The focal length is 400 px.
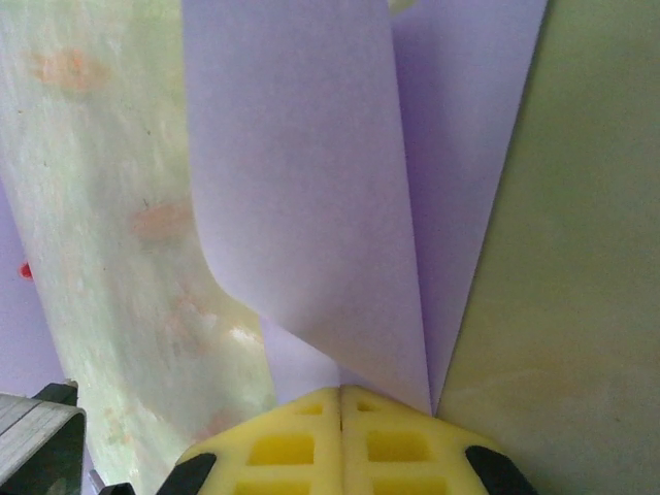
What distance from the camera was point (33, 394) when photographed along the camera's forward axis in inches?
22.07

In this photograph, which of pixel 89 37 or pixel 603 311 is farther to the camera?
pixel 89 37

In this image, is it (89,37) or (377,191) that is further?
(89,37)

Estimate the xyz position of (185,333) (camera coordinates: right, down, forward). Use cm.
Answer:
(-6.0, 3.5, 16.3)

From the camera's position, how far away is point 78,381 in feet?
1.428

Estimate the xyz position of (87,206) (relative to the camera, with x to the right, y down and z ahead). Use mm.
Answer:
(-140, -24, 227)

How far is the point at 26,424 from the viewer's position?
9.4cm

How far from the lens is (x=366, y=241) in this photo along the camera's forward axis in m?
0.072

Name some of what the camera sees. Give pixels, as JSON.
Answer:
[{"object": "paper", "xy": [309, 196]}]

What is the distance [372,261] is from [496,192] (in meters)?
0.025

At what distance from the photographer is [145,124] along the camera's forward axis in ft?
0.461

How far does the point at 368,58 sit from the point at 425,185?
0.022 meters

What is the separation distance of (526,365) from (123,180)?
170mm

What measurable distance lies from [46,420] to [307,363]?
0.213 feet

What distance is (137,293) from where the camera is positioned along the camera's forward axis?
197mm

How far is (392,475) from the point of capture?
2.27 inches

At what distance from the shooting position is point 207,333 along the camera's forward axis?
14.6cm

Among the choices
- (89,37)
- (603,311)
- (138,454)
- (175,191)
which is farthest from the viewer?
(138,454)
